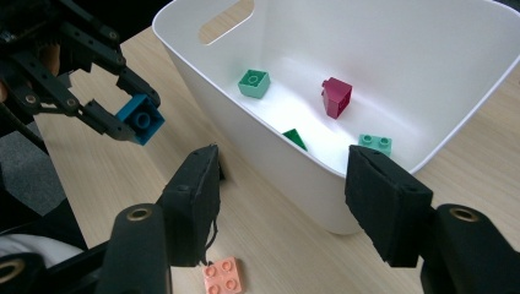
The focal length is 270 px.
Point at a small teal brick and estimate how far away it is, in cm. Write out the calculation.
Position in the image: (255, 82)
Edge pixels: (240, 80), (268, 87)
Apparent span = √((268 − 240)² + (87 − 80)²) = 29 px
True span ≈ 3.8 cm
Distance = focal length × true span ÷ apparent span = 270 × 3.8 ÷ 29 = 35.4 cm
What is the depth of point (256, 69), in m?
0.385
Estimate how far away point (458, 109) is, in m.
0.236
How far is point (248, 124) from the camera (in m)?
0.188
